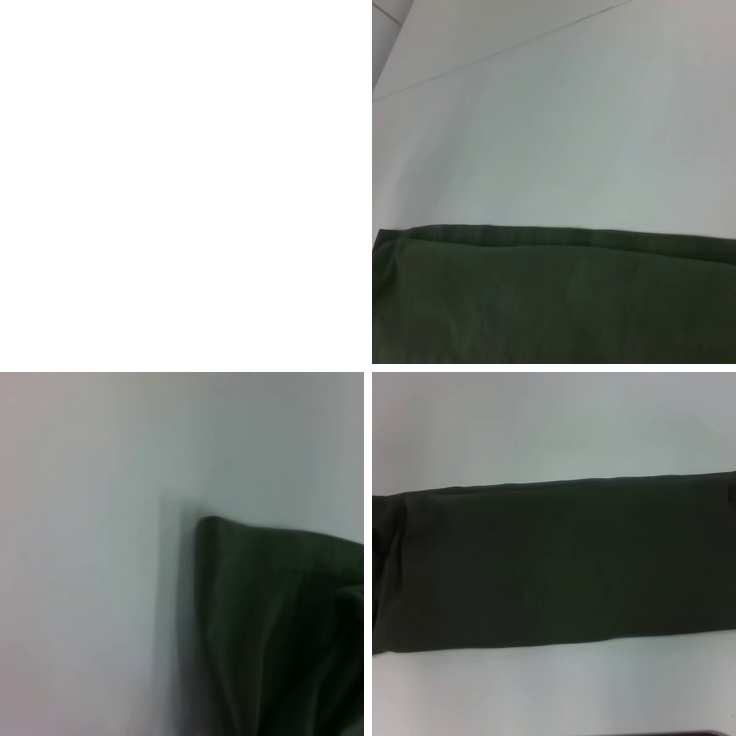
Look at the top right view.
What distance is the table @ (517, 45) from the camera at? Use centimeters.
60.6 centimeters

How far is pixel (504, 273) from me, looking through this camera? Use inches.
15.1 inches

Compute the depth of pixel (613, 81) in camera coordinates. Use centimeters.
43.8 centimeters

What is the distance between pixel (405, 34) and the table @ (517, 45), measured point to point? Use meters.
0.473 meters

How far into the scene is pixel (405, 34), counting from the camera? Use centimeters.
97.3 centimeters

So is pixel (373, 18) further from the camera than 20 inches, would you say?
yes

